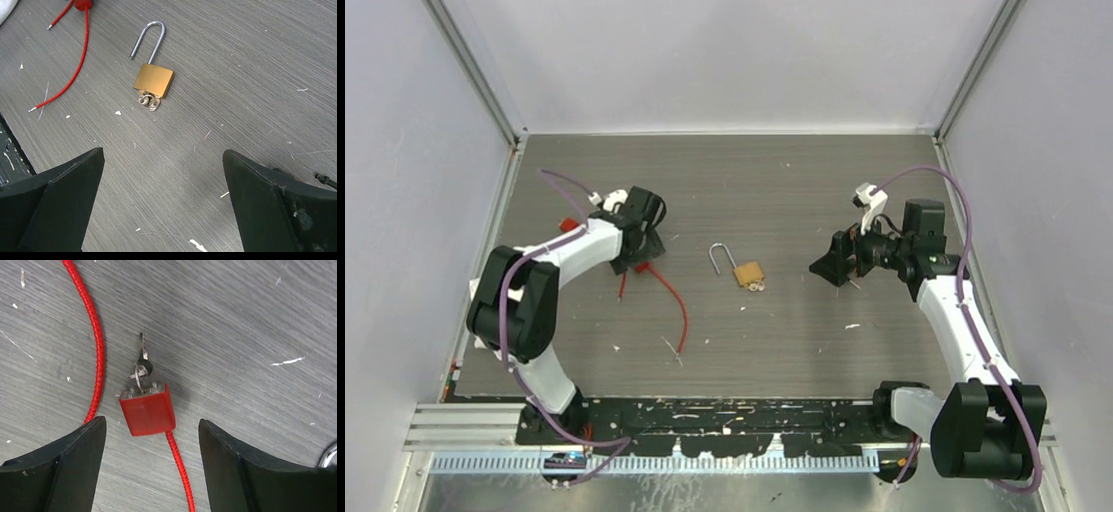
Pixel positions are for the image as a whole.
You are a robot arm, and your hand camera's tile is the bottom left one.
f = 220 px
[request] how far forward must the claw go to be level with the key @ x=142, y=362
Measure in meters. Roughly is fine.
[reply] 0.04 meters.
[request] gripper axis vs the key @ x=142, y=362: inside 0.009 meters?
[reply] No.
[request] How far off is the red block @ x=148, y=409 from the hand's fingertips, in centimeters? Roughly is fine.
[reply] 1 centimeter.
